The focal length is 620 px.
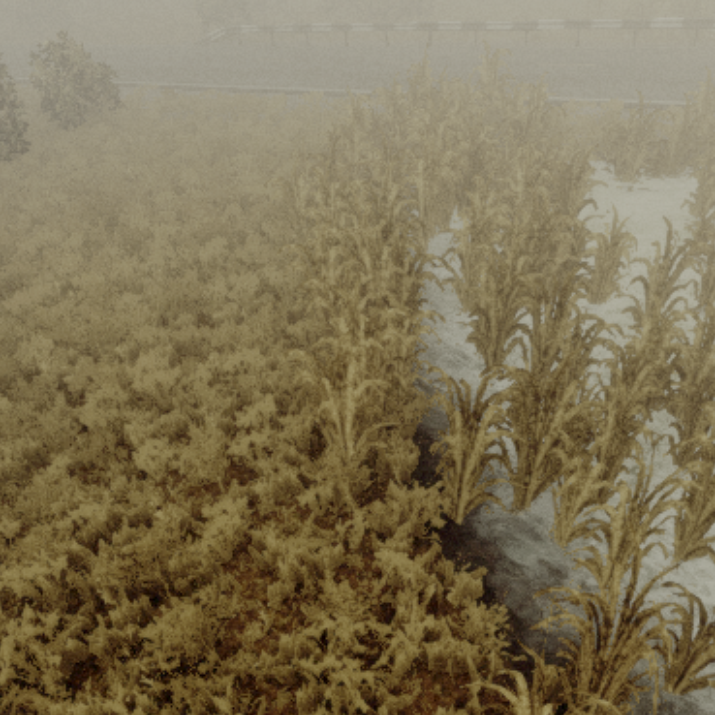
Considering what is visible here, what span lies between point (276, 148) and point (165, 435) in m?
11.0

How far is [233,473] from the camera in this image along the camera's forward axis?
23.5ft

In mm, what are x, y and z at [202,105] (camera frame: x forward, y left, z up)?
(20424, 4739, 7627)

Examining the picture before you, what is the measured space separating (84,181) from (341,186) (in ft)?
29.3

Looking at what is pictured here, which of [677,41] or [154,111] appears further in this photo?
[677,41]

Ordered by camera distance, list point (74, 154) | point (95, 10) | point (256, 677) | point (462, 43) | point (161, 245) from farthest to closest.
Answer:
1. point (95, 10)
2. point (462, 43)
3. point (74, 154)
4. point (161, 245)
5. point (256, 677)

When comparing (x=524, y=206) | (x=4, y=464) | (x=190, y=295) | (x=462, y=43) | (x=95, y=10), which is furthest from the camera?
(x=95, y=10)

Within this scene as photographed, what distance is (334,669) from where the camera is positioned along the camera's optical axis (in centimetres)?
491

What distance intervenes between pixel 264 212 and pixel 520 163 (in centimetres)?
501

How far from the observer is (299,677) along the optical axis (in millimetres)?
4906

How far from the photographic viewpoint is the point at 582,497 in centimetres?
546

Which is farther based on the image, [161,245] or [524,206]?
[161,245]

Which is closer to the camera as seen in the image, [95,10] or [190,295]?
[190,295]

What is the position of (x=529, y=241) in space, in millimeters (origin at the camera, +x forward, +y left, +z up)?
(9163, -2520, 1637)

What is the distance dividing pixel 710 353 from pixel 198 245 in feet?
27.7

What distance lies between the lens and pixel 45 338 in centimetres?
920

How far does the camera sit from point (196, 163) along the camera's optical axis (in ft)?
49.9

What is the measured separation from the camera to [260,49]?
2939cm

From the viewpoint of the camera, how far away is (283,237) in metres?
12.1

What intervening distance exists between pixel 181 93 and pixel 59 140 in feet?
21.5

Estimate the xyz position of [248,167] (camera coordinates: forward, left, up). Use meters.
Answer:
(15.54, 2.55, 4.42)

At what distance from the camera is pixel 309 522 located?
6.04 m

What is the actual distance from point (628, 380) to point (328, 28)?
2702cm
